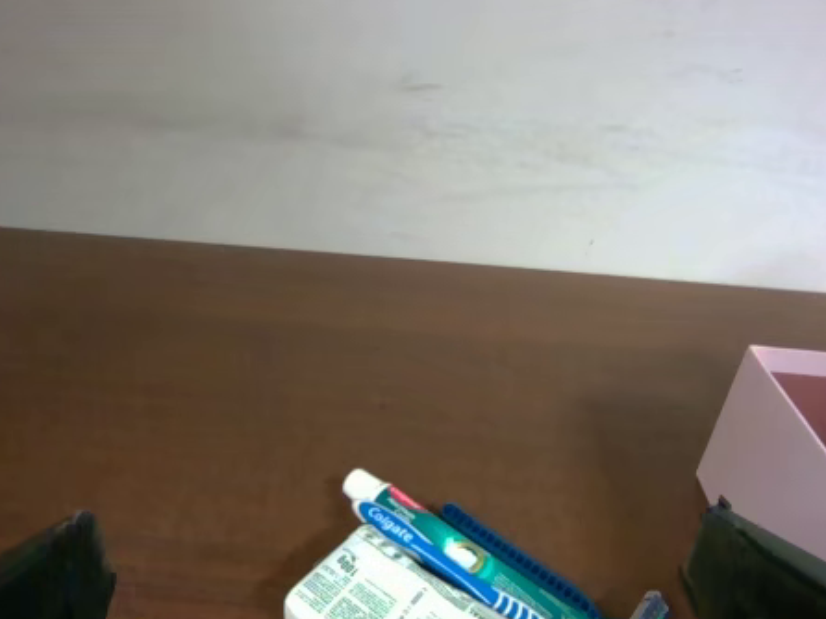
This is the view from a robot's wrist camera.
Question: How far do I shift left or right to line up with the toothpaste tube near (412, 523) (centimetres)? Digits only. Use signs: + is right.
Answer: +0.4

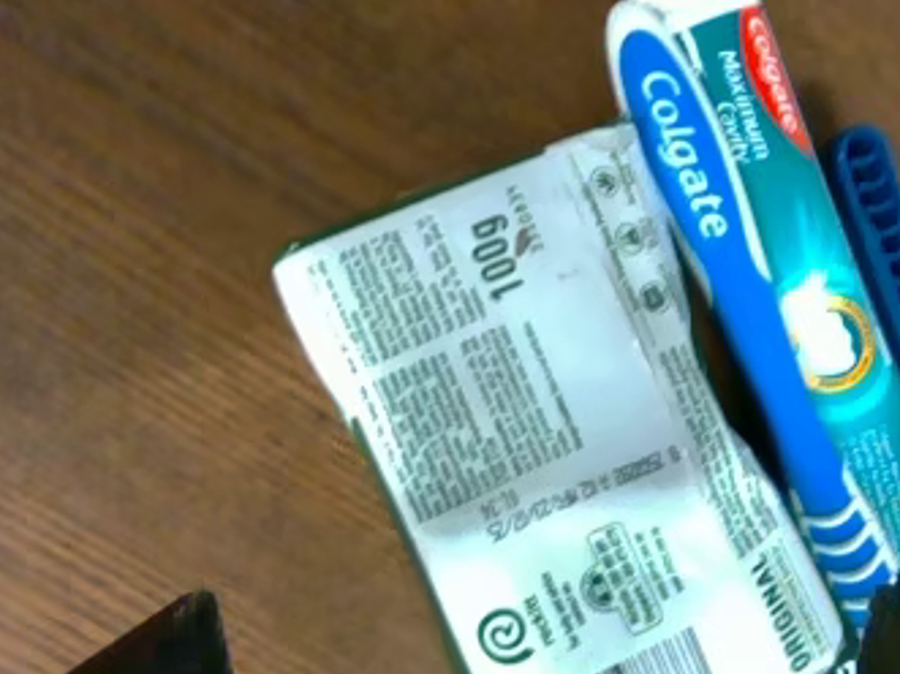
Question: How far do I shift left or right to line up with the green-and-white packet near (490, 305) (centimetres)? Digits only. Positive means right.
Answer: -0.8

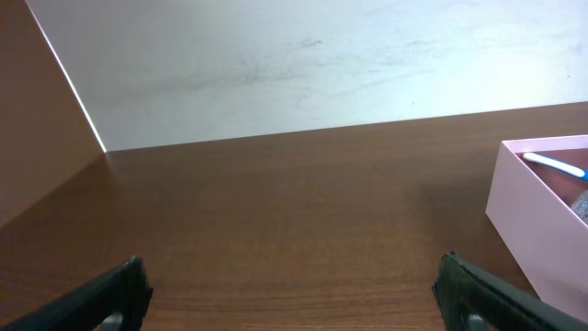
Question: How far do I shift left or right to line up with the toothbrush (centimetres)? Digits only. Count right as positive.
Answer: +25.1

